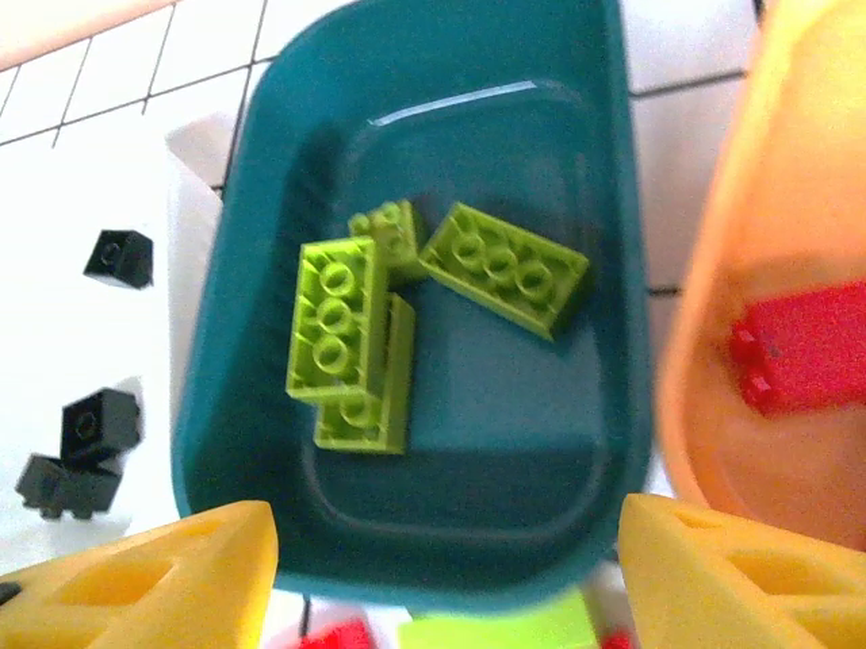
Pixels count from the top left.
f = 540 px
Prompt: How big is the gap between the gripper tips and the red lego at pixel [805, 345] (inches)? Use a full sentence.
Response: The distance from the fingertips to the red lego at pixel [805, 345] is 5.1 inches.

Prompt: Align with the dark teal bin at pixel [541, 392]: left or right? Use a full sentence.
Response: To center on the dark teal bin at pixel [541, 392], the arm must translate right.

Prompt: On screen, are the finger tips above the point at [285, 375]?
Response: No.

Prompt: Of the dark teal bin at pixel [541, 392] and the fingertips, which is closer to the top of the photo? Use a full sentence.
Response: The dark teal bin at pixel [541, 392] is closer to the top edge than the fingertips.

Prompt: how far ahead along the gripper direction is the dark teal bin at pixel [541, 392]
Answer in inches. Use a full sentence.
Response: Measured along the approach axis, the fingertips are short of the dark teal bin at pixel [541, 392] by 4.4 inches.

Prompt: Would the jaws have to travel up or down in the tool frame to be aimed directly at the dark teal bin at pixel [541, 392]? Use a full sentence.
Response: In the gripper frame, pointing straight at the dark teal bin at pixel [541, 392] requires the gripper to move down.

